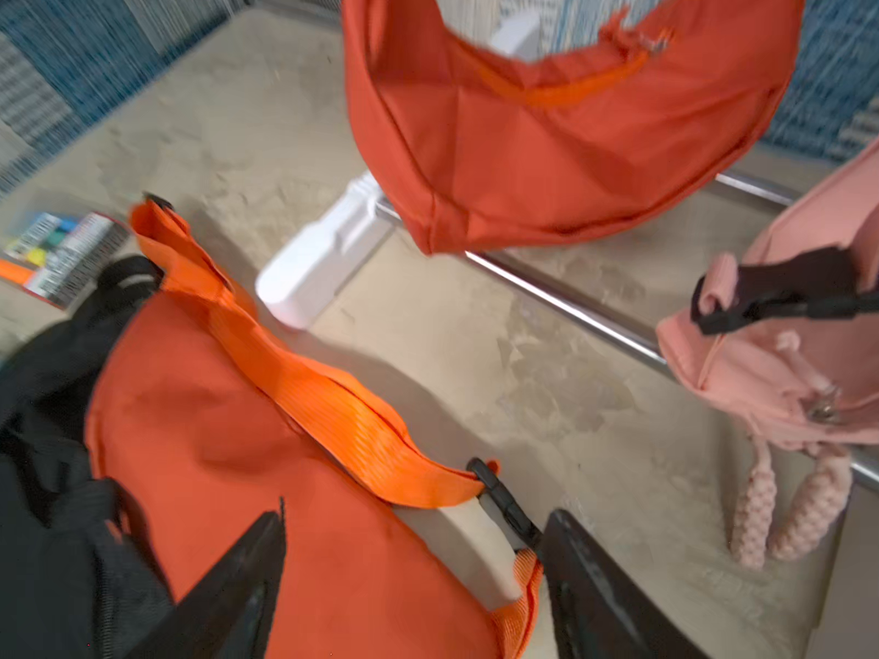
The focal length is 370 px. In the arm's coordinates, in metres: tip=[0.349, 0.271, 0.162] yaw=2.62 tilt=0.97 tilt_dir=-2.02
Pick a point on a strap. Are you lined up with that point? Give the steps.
Strap: at (356, 426)
Going straight down, the gripper lands at: (442, 540)
Gap right in the image: about -0.052 m
Gap up in the image: about 0.060 m
Image right, in the arm's axes = (cos(yaw), sin(yaw)) = (cos(2.62), sin(2.62)) = (-0.867, 0.498)
Image up, in the arm's axes = (-sin(yaw), cos(yaw)) = (-0.498, -0.867)
Move = gap right * image right + gap up * image up = -0.052 * (-0.867, 0.498) + 0.060 * (-0.498, -0.867) = (0.015, -0.078) m
New position = tip + move = (0.349, 0.271) + (0.015, -0.078) = (0.364, 0.193) m
Distance to move = sqrt(0.015^2 + (-0.078)^2) = 0.079 m
Lined up (within 0.02 m)? 0.079 >= 0.02, so no
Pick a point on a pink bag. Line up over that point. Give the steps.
Pink bag: at (829, 376)
Going straight down, the gripper lands at: (442, 540)
Gap right in the image: about 0.177 m
Gap up in the image: about 0.060 m
Image right, in the arm's axes = (cos(yaw), sin(yaw)) = (cos(2.62), sin(2.62)) = (-0.867, 0.498)
Image up, in the arm's axes = (-sin(yaw), cos(yaw)) = (-0.498, -0.867)
Move = gap right * image right + gap up * image up = 0.177 * (-0.867, 0.498) + 0.060 * (-0.498, -0.867) = (-0.183, 0.036) m
New position = tip + move = (0.349, 0.271) + (-0.183, 0.036) = (0.166, 0.307) m
Distance to move = sqrt((-0.183)^2 + 0.036^2) = 0.187 m
Lined up before moving (within 0.02 m)? 0.187 >= 0.02, so no
